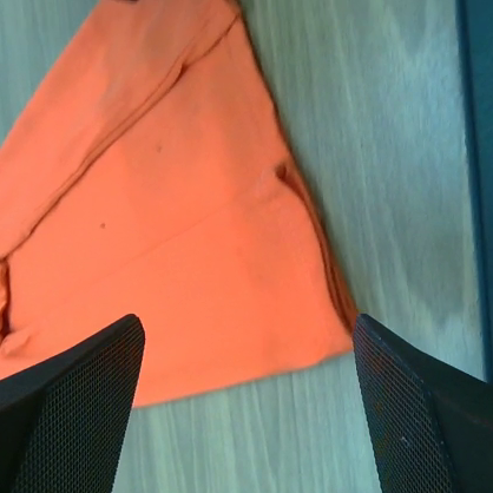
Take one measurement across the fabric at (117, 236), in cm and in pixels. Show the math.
Physical span ≈ 25.8 cm
Edges: (70, 43), (158, 401)
Span in pixels = √((158 - 70)² + (401 - 43)²) = 369 px
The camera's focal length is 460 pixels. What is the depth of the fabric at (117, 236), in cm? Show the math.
Depth = focal length · physical span / span in pixels = 460 · 25.8 / 369 = 32.2 cm
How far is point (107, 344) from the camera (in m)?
0.12
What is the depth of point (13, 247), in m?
0.42
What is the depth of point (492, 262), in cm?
16.9
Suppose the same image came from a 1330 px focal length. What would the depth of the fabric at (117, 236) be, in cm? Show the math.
Depth = focal length · physical span / span in pixels = 1330 · 25.8 / 369 = 93.0 cm
